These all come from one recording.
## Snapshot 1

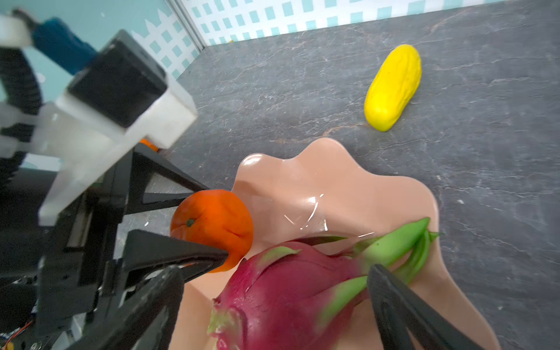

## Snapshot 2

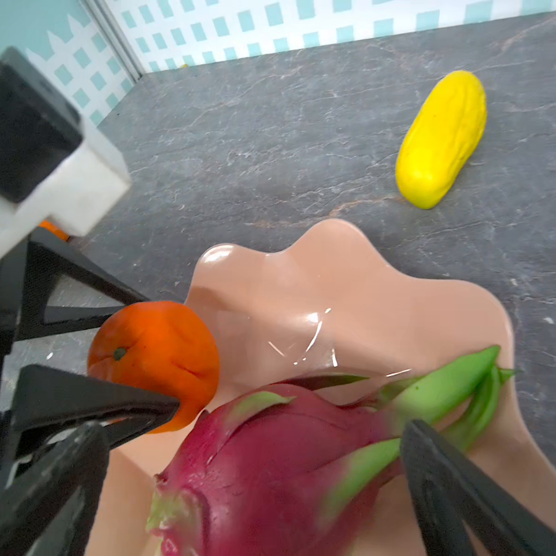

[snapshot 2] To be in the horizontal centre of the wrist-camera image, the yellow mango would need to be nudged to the left.
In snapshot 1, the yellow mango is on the right.
